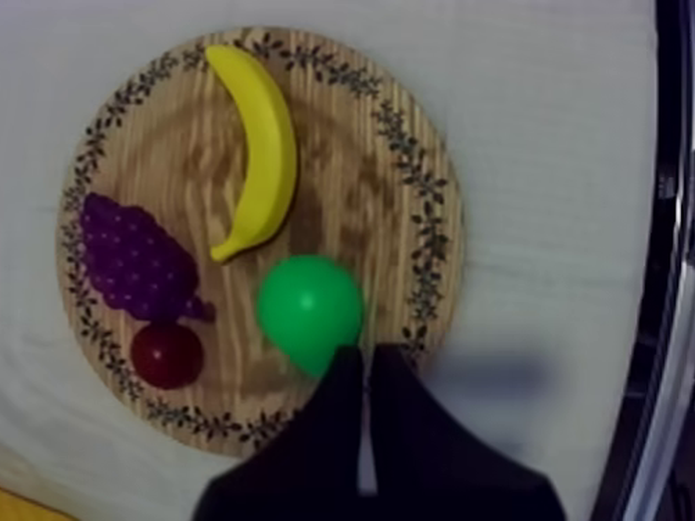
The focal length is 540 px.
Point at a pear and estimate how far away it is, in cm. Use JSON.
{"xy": [307, 311], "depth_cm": 33.1}
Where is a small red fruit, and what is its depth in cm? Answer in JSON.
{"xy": [168, 352], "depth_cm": 36.3}
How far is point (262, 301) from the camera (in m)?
0.34
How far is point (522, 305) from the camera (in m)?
0.37
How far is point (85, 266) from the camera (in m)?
0.36
